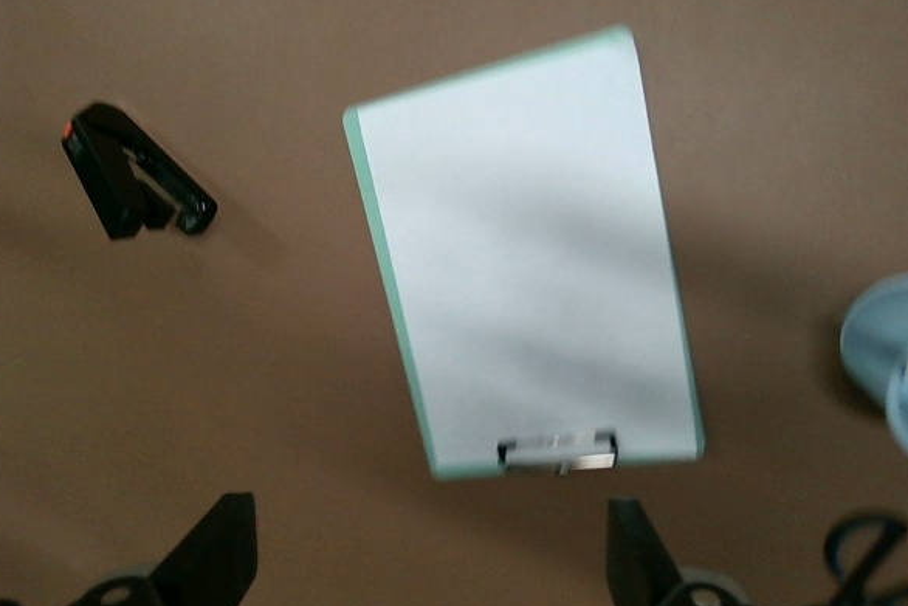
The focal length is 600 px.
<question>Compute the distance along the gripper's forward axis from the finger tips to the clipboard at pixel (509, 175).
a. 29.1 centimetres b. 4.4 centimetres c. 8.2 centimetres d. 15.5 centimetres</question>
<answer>a.</answer>
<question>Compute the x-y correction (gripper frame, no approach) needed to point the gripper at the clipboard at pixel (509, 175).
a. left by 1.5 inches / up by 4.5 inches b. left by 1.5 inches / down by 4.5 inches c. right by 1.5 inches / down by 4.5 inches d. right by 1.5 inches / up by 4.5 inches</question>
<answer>d.</answer>
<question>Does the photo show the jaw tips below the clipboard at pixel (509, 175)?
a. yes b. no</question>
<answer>a.</answer>
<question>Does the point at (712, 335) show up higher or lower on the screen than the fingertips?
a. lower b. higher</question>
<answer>b.</answer>
